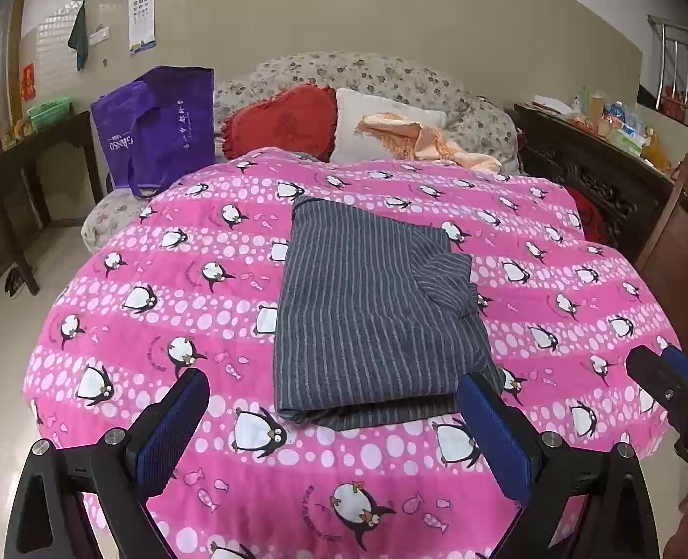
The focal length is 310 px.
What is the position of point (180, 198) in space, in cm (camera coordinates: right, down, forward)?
(-30.9, -15.7, 50.8)

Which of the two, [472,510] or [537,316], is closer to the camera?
[472,510]

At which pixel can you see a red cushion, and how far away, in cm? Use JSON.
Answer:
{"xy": [282, 122], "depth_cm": 92.6}

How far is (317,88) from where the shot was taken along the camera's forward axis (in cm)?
95.1

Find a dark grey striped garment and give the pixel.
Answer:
[367,309]

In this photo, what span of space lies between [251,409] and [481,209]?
1.784ft

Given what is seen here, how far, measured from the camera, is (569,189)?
74.7 centimetres

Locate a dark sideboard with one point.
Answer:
[594, 167]

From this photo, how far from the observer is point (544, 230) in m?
0.557

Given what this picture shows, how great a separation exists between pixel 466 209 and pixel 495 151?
0.766m

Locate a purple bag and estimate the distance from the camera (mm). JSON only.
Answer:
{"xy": [158, 122], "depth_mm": 592}

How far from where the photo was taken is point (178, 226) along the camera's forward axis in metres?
0.466

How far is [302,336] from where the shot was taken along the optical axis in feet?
0.900

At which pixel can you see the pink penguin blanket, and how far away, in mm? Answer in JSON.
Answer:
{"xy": [148, 266], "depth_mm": 394}

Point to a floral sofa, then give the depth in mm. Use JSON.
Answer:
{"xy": [376, 76], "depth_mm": 973}

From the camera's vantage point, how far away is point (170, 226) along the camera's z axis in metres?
0.466

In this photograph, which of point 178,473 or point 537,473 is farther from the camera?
point 178,473

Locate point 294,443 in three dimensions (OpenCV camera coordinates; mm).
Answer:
(-44, 146, 242)

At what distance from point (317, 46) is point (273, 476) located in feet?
5.064

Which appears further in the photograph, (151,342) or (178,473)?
(151,342)

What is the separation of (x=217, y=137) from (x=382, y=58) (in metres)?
0.715

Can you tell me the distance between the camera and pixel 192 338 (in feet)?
1.042

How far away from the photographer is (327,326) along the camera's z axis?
0.279 meters
